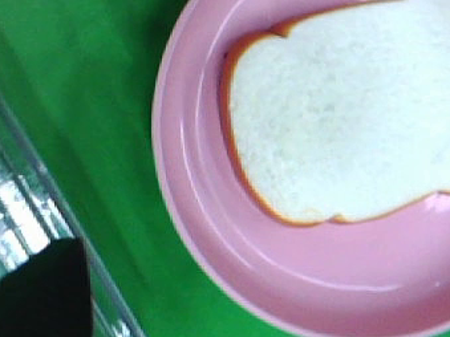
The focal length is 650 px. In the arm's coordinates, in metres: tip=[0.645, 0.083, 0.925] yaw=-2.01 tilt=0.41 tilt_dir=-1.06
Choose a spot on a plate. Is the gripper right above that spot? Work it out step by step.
Plate: pixel (377, 283)
Where the gripper would land: (174, 168)
Gap right in the image ≈ 0.102 m
Gap up in the image ≈ -0.060 m
Image right, in the arm's axes = (cos(yaw), sin(yaw)) = (cos(-2.01), sin(-2.01)) = (-0.425, -0.905)
Image up, in the arm's axes = (-sin(yaw), cos(yaw)) = (0.905, -0.425)
Move = gap right × image right + gap up × image up = 0.102 × (-0.425, -0.905) + (-0.060) × (0.905, -0.425) = (-0.098, -0.067) m
New position = tip + move = (0.645, 0.083) + (-0.098, -0.067) = (0.547, 0.016) m
Length of the move = √((-0.098)² + (-0.067)²) = 0.119 m
Lined up (within 0.02 m)? 0.119 ≥ 0.02, so no
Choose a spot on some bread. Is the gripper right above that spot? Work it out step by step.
Bread: pixel (356, 105)
Where the gripper would land: (174, 168)
Gap right in the image ≈ 0.082 m
Gap up in the image ≈ 0.028 m
Image right, in the arm's axes = (cos(yaw), sin(yaw)) = (cos(-2.01), sin(-2.01)) = (-0.425, -0.905)
Image up, in the arm's axes = (-sin(yaw), cos(yaw)) = (0.905, -0.425)
Move = gap right × image right + gap up × image up = 0.082 × (-0.425, -0.905) + 0.028 × (0.905, -0.425) = (-0.010, -0.086) m
New position = tip + move = (0.645, 0.083) + (-0.010, -0.086) = (0.635, -0.003) m
Length of the move = √((-0.010)² + (-0.086)²) = 0.087 m
Lined up (within 0.02 m)? 0.087 ≥ 0.02, so no
